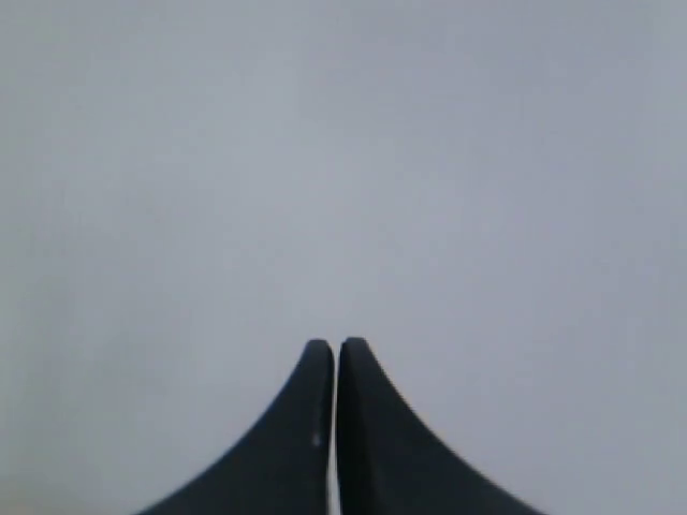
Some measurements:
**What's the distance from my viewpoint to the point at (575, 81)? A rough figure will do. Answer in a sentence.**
Its depth is about 451 millimeters.

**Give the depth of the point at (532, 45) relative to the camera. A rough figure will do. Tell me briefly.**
452 millimeters from the camera.

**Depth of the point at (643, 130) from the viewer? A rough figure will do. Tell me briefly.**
450 millimeters, roughly.

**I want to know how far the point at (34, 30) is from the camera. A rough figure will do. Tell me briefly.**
Looks like 458 millimeters.

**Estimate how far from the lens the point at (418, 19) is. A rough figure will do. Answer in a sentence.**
I'd estimate 453 millimeters.

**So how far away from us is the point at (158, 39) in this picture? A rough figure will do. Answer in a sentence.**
The point at (158, 39) sits about 457 millimeters away.

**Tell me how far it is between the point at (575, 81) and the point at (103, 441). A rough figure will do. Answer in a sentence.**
My estimate is 512 millimeters.

